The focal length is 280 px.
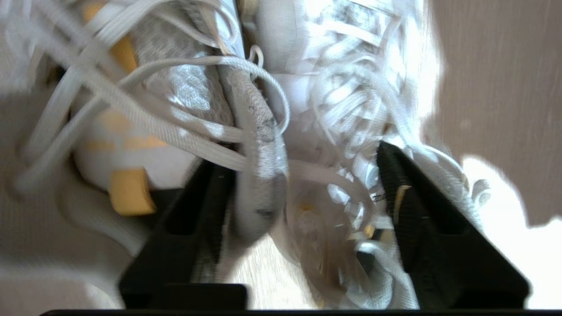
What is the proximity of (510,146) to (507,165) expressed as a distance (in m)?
0.02

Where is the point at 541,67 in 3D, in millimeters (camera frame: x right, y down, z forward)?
(229, -81, 248)

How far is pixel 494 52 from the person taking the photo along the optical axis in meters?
0.23

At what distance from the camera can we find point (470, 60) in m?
0.23

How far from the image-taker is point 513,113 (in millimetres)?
258

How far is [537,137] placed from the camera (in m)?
0.27

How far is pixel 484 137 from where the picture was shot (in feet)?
0.86

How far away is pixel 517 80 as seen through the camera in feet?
0.81

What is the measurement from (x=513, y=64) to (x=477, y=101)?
0.04 metres

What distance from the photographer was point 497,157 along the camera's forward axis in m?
0.27

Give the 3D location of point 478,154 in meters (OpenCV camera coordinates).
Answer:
(0.187, -0.005, 0.267)

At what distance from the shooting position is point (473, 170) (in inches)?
10.72

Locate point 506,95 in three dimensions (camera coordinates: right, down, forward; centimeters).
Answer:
(20.1, -5.7, 25.0)

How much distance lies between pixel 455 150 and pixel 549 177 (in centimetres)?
13.1

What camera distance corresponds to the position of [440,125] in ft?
0.81

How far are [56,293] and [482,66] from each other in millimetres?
400
